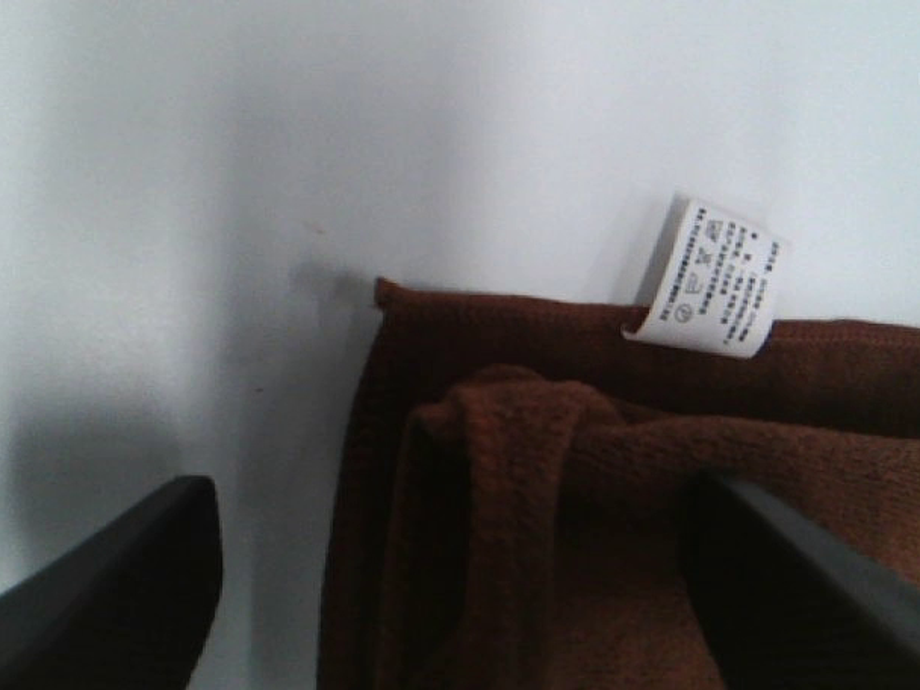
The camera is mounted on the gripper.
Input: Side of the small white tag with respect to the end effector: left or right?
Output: right
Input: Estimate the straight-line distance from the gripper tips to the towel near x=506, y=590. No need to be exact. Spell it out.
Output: twenty-one millimetres
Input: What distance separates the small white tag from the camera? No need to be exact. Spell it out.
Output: one hundred fifty-eight millimetres
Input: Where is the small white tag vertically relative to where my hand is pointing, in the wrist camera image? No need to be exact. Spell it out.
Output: up twenty-two millimetres
